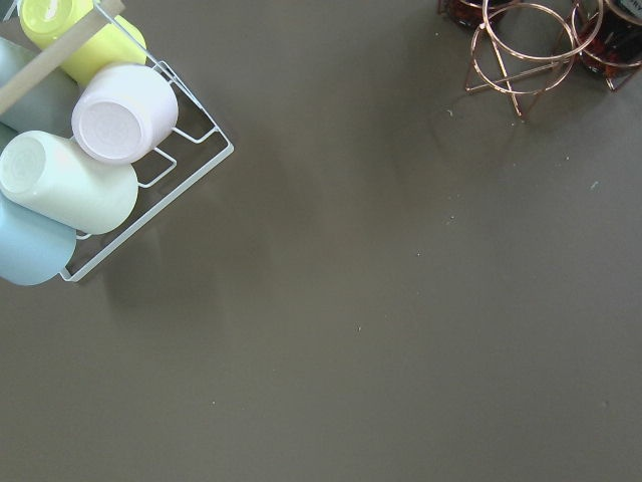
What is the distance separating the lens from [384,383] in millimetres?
440

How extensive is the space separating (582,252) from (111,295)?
468 mm

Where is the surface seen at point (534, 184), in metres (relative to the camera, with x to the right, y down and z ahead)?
(0.202, -0.057, 0.444)

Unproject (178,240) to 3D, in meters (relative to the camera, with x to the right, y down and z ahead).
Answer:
(-0.151, -0.003, 0.491)

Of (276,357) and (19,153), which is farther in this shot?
(276,357)

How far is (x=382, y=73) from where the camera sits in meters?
0.482

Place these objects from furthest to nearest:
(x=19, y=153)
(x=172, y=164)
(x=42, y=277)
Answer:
(x=172, y=164) → (x=42, y=277) → (x=19, y=153)

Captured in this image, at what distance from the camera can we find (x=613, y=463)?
399 millimetres

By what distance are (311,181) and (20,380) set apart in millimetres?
376

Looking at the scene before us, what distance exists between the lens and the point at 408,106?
1.552 feet

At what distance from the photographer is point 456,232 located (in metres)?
0.449

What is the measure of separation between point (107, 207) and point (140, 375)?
18.7 centimetres

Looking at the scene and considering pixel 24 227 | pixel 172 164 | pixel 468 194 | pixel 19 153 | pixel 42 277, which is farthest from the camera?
pixel 172 164

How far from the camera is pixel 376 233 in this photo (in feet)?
1.512

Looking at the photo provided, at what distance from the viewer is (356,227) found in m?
0.465

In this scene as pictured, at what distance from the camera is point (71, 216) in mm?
376

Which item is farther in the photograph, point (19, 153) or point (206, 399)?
point (206, 399)

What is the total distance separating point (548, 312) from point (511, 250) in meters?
0.064

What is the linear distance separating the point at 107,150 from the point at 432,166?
293 mm

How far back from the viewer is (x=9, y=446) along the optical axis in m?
0.489

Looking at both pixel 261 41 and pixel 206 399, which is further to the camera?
pixel 261 41

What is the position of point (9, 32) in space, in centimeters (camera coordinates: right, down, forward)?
(-37.3, -25.3, 55.4)

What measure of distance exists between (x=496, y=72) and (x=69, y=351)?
0.525 metres
